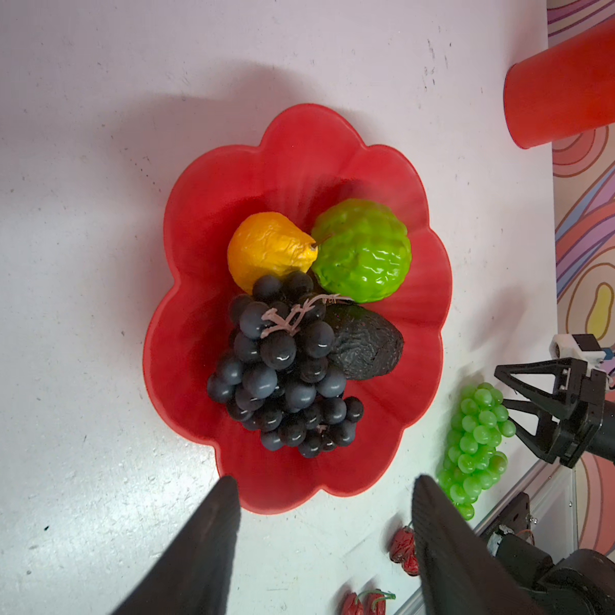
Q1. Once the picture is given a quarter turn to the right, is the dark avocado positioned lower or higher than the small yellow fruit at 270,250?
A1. lower

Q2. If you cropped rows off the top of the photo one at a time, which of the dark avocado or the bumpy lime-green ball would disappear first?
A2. the bumpy lime-green ball

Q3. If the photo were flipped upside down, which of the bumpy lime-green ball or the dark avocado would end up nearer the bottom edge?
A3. the bumpy lime-green ball

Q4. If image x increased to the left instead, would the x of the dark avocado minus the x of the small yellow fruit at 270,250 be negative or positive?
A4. negative

